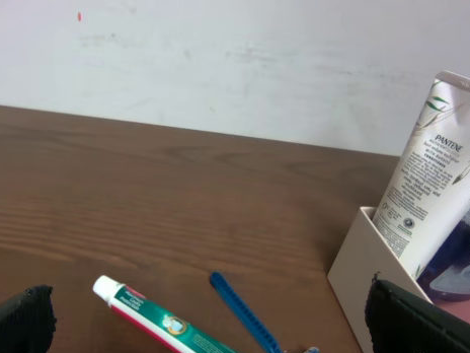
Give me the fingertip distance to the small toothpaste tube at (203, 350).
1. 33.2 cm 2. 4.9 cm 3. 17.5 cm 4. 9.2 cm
3. 17.5 cm

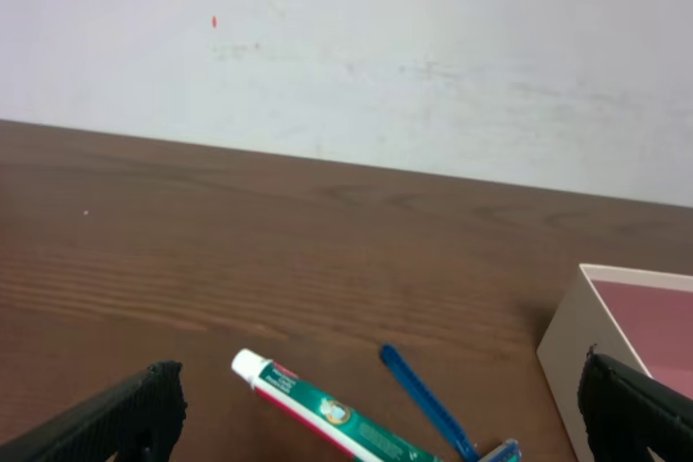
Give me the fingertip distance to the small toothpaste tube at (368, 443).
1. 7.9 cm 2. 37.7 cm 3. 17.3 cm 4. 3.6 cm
3. 17.3 cm

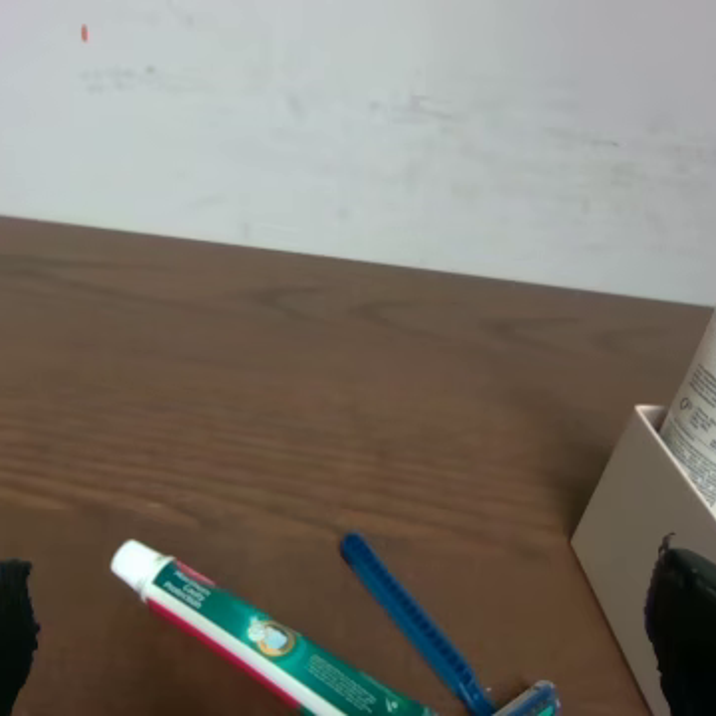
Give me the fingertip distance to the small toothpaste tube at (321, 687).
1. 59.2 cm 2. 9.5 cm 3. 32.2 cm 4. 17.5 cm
4. 17.5 cm

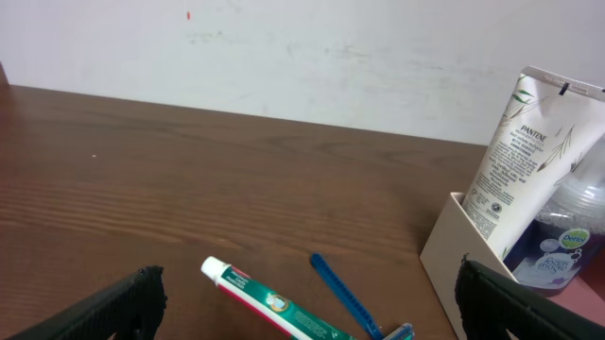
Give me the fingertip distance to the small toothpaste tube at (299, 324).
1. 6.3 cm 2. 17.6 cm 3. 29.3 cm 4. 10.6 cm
2. 17.6 cm

